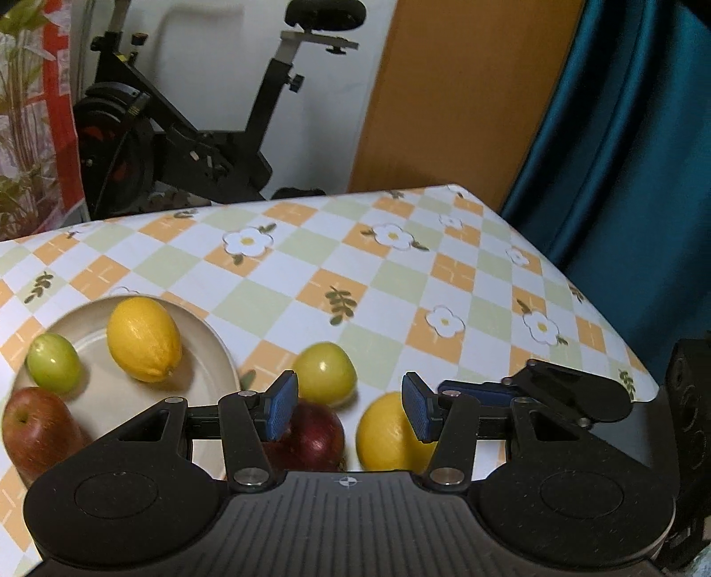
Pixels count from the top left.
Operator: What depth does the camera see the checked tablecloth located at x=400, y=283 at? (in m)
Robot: around 0.348 m
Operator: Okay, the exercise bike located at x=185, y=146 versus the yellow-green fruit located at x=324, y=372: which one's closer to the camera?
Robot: the yellow-green fruit
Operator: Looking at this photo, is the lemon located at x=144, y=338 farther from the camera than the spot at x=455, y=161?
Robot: no
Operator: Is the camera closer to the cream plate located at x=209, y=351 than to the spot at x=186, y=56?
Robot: yes
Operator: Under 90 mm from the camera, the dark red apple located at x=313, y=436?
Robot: no
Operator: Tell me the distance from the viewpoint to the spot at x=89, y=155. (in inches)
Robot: around 30.2 in
